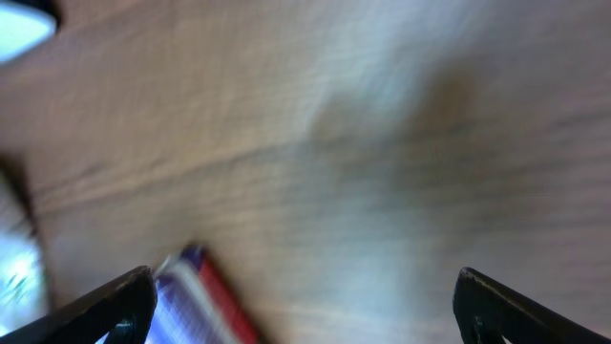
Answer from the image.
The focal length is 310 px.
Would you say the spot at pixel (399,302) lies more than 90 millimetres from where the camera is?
Yep

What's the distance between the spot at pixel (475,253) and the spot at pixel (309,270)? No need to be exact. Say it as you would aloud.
One hundred one millimetres

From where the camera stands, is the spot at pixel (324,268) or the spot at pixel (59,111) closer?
The spot at pixel (324,268)

